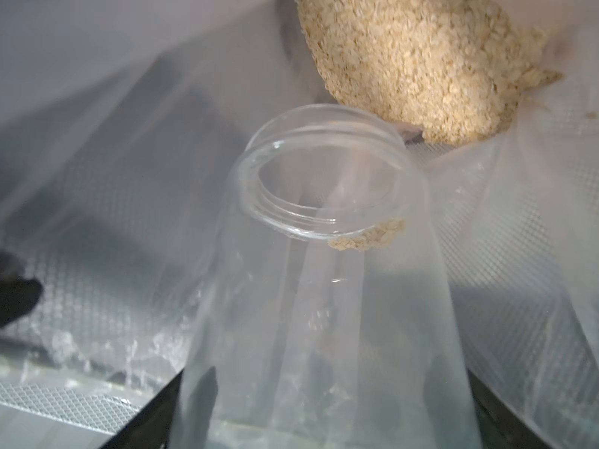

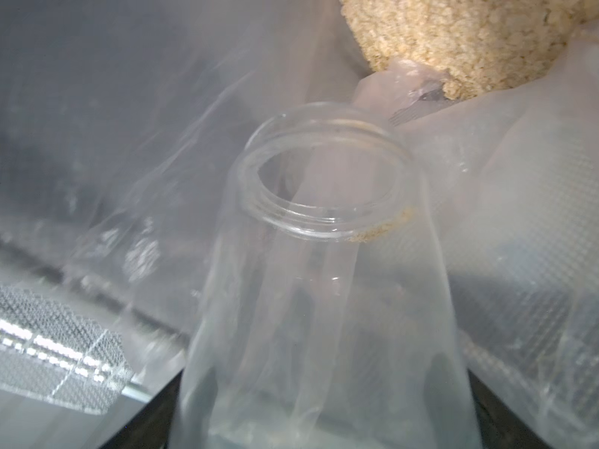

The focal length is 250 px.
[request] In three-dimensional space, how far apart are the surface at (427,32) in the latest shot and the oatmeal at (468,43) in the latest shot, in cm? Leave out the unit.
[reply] 3.2
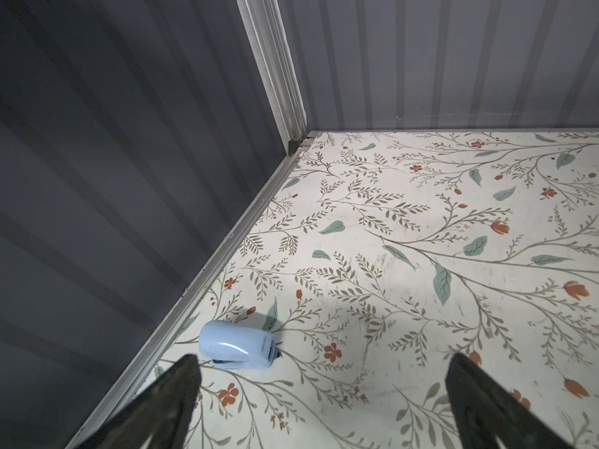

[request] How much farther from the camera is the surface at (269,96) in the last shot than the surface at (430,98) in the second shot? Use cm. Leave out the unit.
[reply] 23.7
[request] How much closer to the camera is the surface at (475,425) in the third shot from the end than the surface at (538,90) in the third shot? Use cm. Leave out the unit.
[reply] 25.7
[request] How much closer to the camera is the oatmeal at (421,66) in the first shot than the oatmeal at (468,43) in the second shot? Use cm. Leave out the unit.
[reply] 2.6
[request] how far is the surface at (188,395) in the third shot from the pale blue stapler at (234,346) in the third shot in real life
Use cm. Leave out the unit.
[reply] 12.0
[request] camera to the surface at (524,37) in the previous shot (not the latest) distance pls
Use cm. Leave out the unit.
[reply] 15.5
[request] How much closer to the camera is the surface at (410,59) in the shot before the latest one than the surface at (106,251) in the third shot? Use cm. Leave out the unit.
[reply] 6.2
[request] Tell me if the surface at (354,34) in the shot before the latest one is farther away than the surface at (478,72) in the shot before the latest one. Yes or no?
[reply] Yes
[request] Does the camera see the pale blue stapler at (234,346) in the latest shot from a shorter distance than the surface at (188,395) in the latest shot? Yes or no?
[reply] No
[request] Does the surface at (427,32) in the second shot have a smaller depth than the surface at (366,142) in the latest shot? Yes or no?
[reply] Yes
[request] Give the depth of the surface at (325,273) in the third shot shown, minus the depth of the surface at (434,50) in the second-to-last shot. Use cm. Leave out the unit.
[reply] 6.3
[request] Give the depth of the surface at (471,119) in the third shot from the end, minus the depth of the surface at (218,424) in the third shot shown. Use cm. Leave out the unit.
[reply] -4.5
